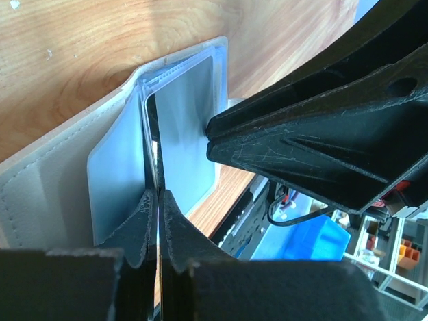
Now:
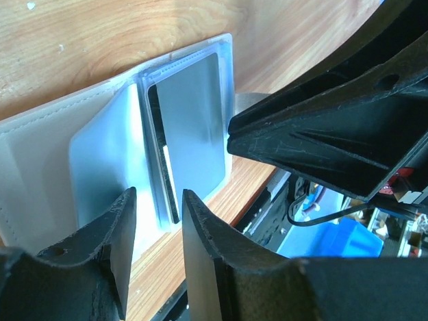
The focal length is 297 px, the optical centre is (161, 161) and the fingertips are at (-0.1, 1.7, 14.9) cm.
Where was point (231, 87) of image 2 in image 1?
[225, 93]
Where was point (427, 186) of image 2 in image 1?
[425, 202]
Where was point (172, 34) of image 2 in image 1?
[168, 37]
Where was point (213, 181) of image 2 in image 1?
[202, 188]
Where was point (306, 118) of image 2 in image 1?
[302, 124]
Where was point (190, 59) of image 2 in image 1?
[187, 64]
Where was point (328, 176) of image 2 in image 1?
[317, 187]
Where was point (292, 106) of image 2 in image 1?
[285, 108]
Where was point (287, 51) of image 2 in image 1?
[276, 54]
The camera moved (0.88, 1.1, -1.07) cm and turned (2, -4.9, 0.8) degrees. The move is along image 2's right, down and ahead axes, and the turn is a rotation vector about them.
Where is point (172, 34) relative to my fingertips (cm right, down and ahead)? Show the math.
In image 1: (168, 37)
Lens distortion: small
Without the rotation = (168, 37) rotated by (-2, 4.9, -0.8) degrees = (192, 48)
Parallax in x = 192 − 172 = 20 px
Pixels from centre = 192 − 161 = 31 px
Depth = (focal length × move right − pixels from centre × move ahead) / parallax = (297 × 0.88 − 31 × (-1.07)) / 20 = (261.36 − (-33.17)) / 20 = 294.53 / 20 = 14.7 cm
Right of the camera = (x − centre x) × depth / focal length = (172 − 161) × 14.7 / 297 = 0.5 cm
Down from the camera = (y − centre y) × depth / focal length = (34 − 161) × 14.7 / 297 = -6.3 cm
From the fingertips = (right, down, depth) − fingertips = (0.5, -6.3, 14.7) − (-0.1, 1.7, 14.9) = (0.6, -8.0, -0.2) cm
Between the fingers? no
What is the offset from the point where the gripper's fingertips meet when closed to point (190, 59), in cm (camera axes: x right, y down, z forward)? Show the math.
In image 1: (187, 64)
Lens distortion: small
Without the rotation = (187, 64) rotated by (-2, 4.9, -0.8) degrees = (211, 74)
Parallax in x = 211 − 190 = 21 px
Pixels from centre = 211 − 161 = 50 px
Depth = (focal length × move right − pixels from centre × move ahead) / parallax = (297 × 0.88 − 50 × (-1.07)) / 21 = (261.36 − (-53.5)) / 21 = 314.86 / 21 = 15.0 cm
Right of the camera = (x − centre x) × depth / focal length = (190 − 161) × 15.0 / 297 = 1.5 cm
Down from the camera = (y − centre y) × depth / focal length = (59 − 161) × 15.0 / 297 = -5.2 cm
From the fingertips = (right, down, depth) − fingertips = (1.5, -5.2, 15.0) − (-0.1, 1.7, 14.9) = (1.6, -6.9, 0.1) cm
Between the fingers? no
